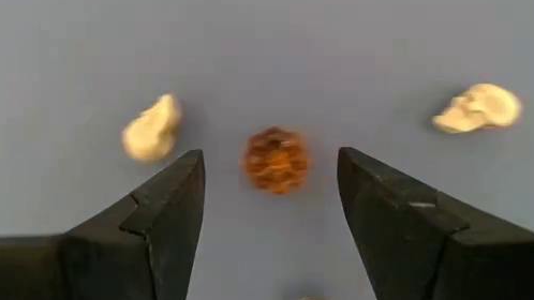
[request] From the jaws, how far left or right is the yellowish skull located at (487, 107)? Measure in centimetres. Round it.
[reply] It's 7 cm to the right.
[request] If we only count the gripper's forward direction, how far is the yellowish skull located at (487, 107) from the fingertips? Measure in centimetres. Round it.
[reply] That'd be 1 cm.
